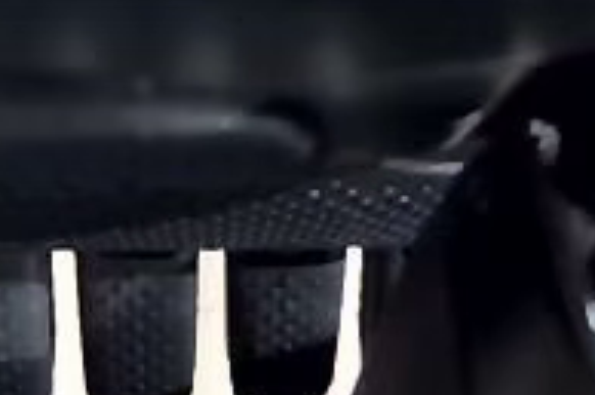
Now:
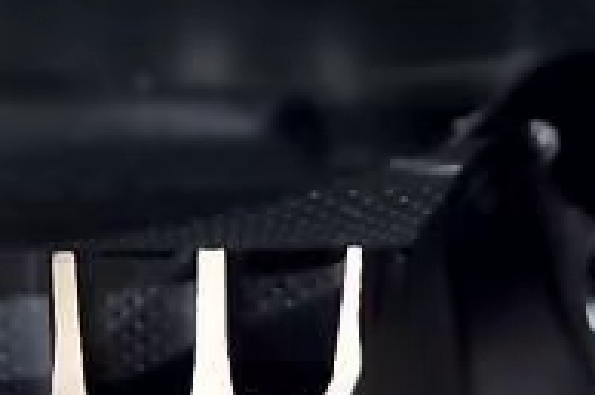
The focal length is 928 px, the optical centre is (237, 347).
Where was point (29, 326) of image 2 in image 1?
on the gripper
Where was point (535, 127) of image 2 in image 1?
on the gripper
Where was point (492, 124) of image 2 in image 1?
on the gripper
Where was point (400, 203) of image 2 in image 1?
on the gripper
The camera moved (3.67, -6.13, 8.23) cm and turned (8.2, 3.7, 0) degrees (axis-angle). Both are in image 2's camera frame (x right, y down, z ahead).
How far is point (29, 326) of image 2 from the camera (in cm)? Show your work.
In image 1: it moves with the camera, so can't triangulate
Depth by eye ~ 11.8 cm
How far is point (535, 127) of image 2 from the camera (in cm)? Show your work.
In image 1: it moves with the camera, so can't triangulate
Depth by eye ~ 7.0 cm
